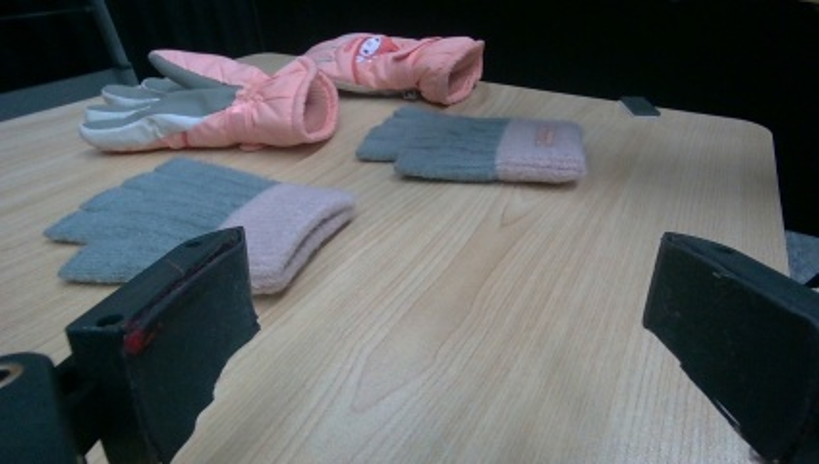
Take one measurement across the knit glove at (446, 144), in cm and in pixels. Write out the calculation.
Real size ≈ 15.4 cm
Edge pixels: (365, 137), (584, 158)
Size in pixels = √((584 - 365)² + (158 - 137)²) = 220 px
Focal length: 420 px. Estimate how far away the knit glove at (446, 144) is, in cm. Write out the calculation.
Distance = focal length × real size / size in pixels = 420 × 15.4 / 220 = 29.4 cm
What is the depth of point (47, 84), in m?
1.30
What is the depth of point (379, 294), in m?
0.19
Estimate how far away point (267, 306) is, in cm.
18.5
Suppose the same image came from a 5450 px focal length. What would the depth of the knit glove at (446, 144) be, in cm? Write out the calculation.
Distance = focal length × real size / size in pixels = 5450 × 15.4 / 220 = 381.5 cm
